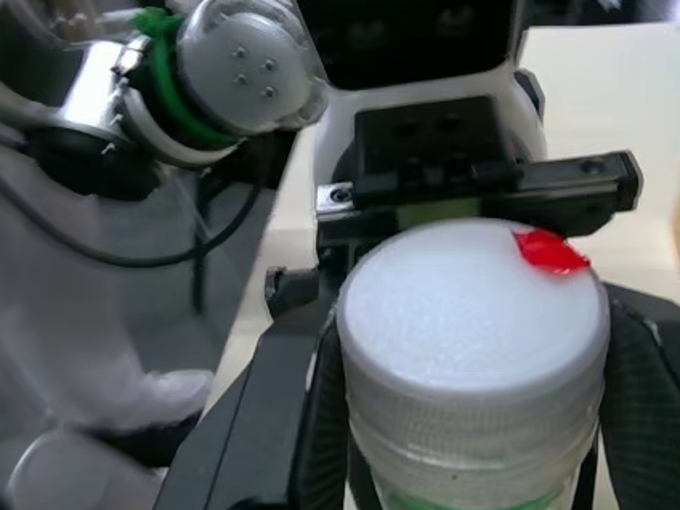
Operator: How much distance separates the camera from the spot at (640, 344) (meters)?
Robot: 0.072 m or so.
Operator: Between the spot at (29, 47) and the spot at (63, 101), what's the distance (meters)?
Robot: About 0.027 m.
Operator: Give me the range from the camera to the spot at (63, 101). Report lengths in meters.
Robot: About 0.299 m from the camera.
